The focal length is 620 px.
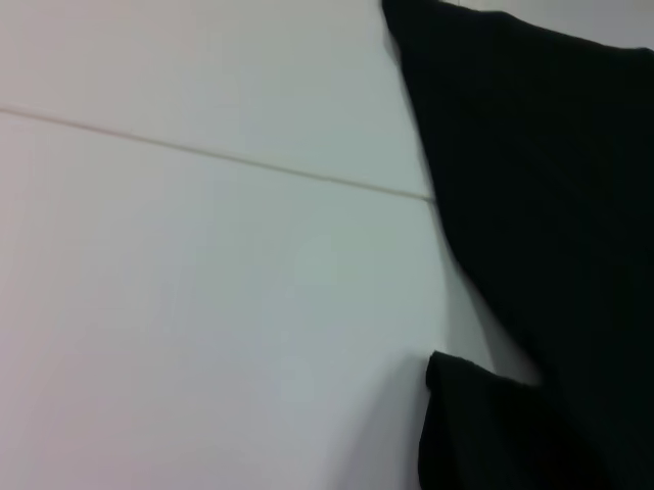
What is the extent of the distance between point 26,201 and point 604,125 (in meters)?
0.39

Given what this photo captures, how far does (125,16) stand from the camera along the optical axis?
15.60 inches

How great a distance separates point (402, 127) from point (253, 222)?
14.7 cm

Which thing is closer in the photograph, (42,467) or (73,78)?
(42,467)

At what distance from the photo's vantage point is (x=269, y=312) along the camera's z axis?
256 millimetres

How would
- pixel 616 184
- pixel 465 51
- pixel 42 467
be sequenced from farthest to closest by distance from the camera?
pixel 465 51 > pixel 616 184 > pixel 42 467

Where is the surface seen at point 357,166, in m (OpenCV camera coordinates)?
(0.021, -0.046, 0.350)

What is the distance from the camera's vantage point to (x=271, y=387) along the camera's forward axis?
0.23 metres

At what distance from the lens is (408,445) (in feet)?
0.76

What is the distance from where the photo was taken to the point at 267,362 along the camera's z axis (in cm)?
23.9

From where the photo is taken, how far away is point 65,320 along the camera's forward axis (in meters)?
0.23

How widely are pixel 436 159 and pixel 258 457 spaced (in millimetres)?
226

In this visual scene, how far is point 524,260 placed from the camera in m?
0.32

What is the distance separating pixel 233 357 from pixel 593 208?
0.818 feet

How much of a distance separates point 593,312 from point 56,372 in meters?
0.24

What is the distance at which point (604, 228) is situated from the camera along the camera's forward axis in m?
0.36

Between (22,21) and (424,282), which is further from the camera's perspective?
(22,21)

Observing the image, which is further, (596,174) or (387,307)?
(596,174)

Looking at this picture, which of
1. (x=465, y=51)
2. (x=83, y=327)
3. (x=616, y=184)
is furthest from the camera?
(x=465, y=51)

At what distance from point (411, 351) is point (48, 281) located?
14.7 centimetres

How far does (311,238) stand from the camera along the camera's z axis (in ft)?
0.97

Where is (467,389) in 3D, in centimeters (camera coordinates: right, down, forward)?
(5.8, 5.6, 24.6)

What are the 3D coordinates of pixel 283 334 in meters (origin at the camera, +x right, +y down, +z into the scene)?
(-0.015, 0.035, 0.250)
